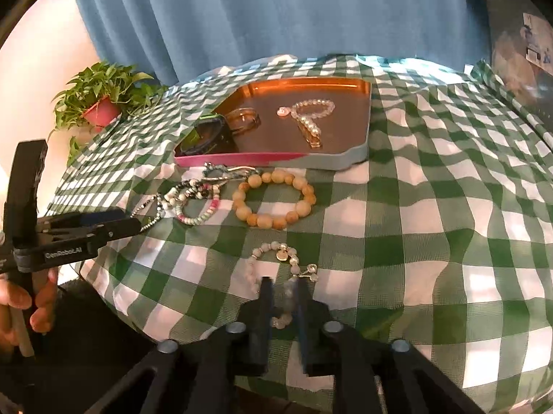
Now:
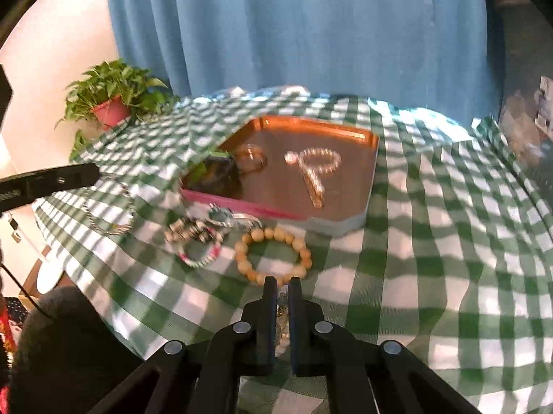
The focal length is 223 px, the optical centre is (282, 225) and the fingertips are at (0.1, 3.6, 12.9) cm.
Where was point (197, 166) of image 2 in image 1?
[189, 134]
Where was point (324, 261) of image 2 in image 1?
[329, 196]
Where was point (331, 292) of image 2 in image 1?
[342, 227]
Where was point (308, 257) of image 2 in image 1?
[312, 193]
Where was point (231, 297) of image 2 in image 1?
[232, 247]
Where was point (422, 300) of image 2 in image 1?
[446, 222]
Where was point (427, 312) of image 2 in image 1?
[455, 235]
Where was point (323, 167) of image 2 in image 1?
[317, 114]
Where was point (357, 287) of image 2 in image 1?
[372, 218]
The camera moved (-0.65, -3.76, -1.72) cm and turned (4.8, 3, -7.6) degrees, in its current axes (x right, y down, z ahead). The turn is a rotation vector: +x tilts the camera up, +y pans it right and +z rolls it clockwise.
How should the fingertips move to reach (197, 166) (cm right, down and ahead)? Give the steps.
In image 1: (189, 134)
Lens distortion: too large to triangulate
Estimated depth ≈ 29.9 cm
Right of the camera ≈ -12.4 cm
Down from the camera ≈ -8.6 cm
Offset = (right, down, depth) − fingertips = (-12.4, -8.6, 29.9) − (0.1, 3.6, 12.9) = (-12.5, -12.2, 17.0) cm
Would the fingertips close on that exact spot? no
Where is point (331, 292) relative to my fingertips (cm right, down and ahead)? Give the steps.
In image 1: (342, 227)
Lens distortion: too large to triangulate
Estimated depth ≈ 17.8 cm
Right of the camera ≈ 4.0 cm
Down from the camera ≈ 5.6 cm
Offset = (right, down, depth) − fingertips = (4.0, 5.6, 17.8) − (0.1, 3.6, 12.9) = (3.9, 2.0, 4.9) cm
Would the fingertips close on that exact spot? no
